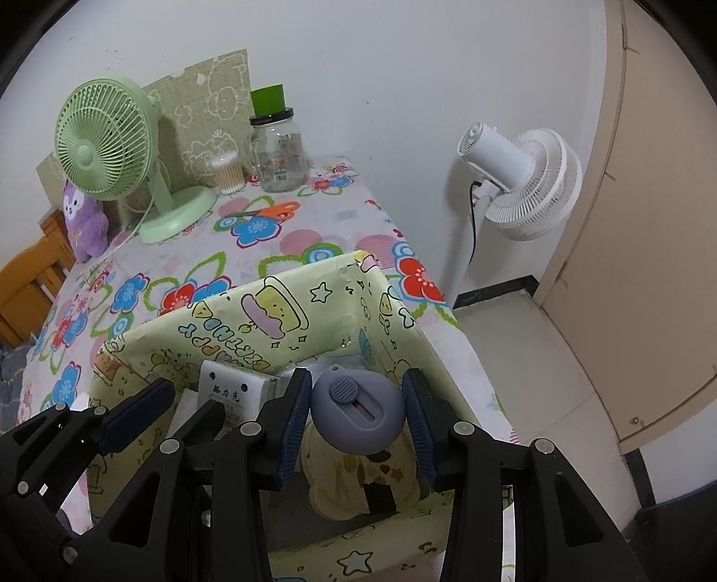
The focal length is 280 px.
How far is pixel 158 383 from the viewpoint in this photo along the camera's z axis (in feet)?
0.370

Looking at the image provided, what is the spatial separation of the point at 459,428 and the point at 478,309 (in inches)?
47.37

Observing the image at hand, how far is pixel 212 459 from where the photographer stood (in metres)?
0.065

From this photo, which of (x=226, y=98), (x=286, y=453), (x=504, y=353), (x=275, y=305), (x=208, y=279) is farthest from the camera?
(x=504, y=353)

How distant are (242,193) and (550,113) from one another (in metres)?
0.858

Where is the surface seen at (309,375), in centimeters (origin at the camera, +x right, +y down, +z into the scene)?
(-2.1, 3.0, 11.7)

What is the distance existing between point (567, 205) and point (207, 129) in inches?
28.35

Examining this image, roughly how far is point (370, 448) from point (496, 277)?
1151 mm

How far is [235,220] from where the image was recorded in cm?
38.7

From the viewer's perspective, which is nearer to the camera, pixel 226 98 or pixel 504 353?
pixel 226 98

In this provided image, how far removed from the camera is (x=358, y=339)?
0.670ft

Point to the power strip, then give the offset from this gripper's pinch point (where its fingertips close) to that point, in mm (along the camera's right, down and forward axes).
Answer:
[229, 387], offset (-66, 5, -4)

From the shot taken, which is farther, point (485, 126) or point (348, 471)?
point (485, 126)

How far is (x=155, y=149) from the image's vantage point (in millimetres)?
268

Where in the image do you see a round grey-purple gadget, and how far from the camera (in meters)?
[358, 414], 0.108 meters

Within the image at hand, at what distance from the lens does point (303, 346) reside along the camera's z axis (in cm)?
18.8

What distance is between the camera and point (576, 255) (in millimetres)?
819

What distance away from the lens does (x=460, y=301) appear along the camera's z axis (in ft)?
3.743

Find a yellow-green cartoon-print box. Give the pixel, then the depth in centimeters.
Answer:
(251,314), 15.5 centimeters

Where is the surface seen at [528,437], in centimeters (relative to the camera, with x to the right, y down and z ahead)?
(62.4, 47.3, 77.6)
